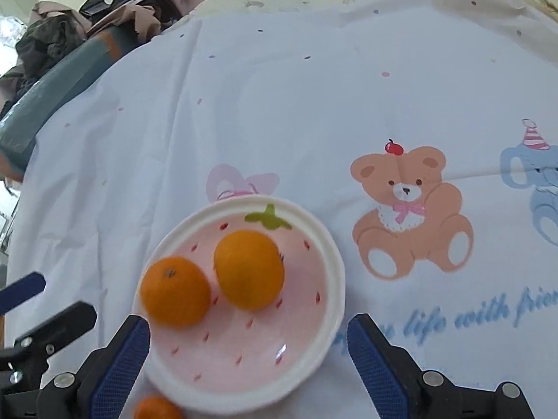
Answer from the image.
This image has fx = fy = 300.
The width across the fruit at (175, 292) works out to 2.4 in.
The estimated depth of the fruit at (175, 292) from the camera is 9.5 in.
Comparing the white cloth at (294, 96) and the pink strawberry plate, the more distant object is the white cloth.
